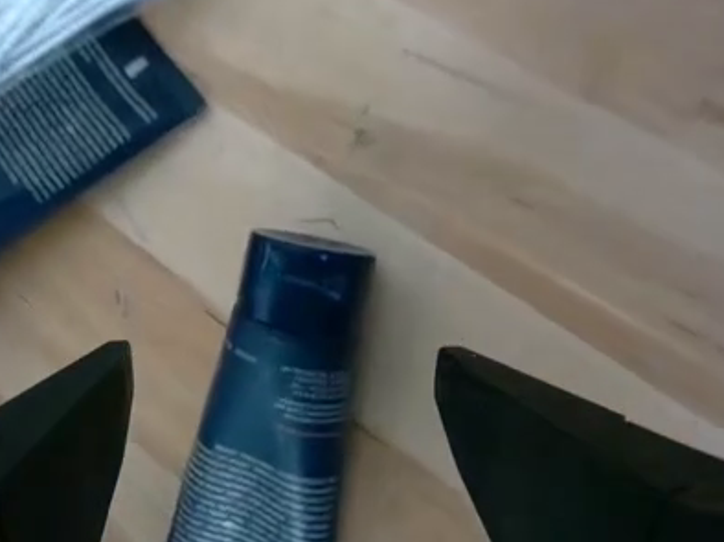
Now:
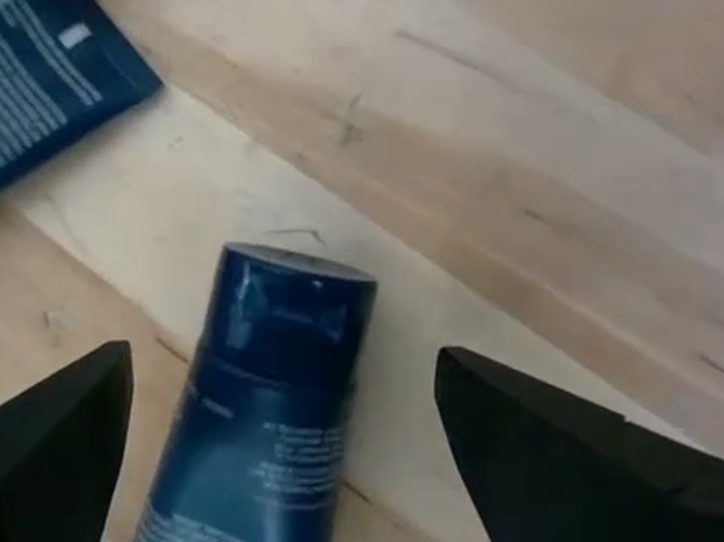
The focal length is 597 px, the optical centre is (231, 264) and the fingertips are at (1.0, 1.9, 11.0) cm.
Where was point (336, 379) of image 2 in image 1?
[339, 331]
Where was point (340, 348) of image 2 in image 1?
[341, 306]
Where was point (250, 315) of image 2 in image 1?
[269, 282]
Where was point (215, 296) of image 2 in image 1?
[245, 271]
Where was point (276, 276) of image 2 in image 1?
[291, 252]
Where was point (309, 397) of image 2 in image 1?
[317, 346]
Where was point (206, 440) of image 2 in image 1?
[238, 381]
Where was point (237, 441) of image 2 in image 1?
[262, 381]
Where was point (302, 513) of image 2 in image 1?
[316, 440]
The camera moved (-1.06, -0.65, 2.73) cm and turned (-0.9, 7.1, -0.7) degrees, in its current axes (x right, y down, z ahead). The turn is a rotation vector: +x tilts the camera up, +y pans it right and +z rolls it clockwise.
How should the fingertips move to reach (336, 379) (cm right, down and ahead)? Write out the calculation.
Match in image 1: (339, 331)
Lens distortion: small
With the camera's turn undone = (339, 331) rotated by (0.9, -7.1, 0.7) degrees = (263, 321)
Shift in x = 263 - 336 = -73 px
Pixels from centre = 263 - 231 = 32 px
Depth = (focal length × move right - pixels from centre × move ahead) / shift = (597 × (-1.06) - 32 × 2.73) / (-73) = (-632.82 - 87.36) / (-73) = -720.18 / (-73) = 9.9 cm
Right of the camera = (x - centre x) × depth / focal length = (336 - 231) × 9.9 / 597 = 1.7 cm
Down from the camera = (y - centre y) × depth / focal length = (379 - 264) × 9.9 / 597 = 1.9 cm
Offset = (right, down, depth) - fingertips = (1.7, 1.9, 9.9) - (1.0, 1.9, 11.0) = (0.7, 0.0, -1.1) cm
Is that point where the fingertips would close? yes
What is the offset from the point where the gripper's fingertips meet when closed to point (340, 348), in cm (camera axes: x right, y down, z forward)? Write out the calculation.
Match in image 1: (341, 306)
Lens distortion: small
With the camera's turn undone = (341, 306) rotated by (0.9, -7.1, 0.7) degrees = (265, 297)
Shift in x = 265 - 340 = -75 px
Pixels from centre = 265 - 231 = 34 px
Depth = (focal length × move right - pixels from centre × move ahead) / shift = (597 × (-1.06) - 34 × 2.73) / (-75) = (-632.82 - 92.82) / (-75) = -725.64 / (-75) = 9.7 cm
Right of the camera = (x - centre x) × depth / focal length = (340 - 231) × 9.7 / 597 = 1.8 cm
Down from the camera = (y - centre y) × depth / focal length = (348 - 264) × 9.7 / 597 = 1.4 cm
Offset = (right, down, depth) - fingertips = (1.8, 1.4, 9.7) - (1.0, 1.9, 11.0) = (0.8, -0.5, -1.3) cm
Is that point where the fingertips would close? yes
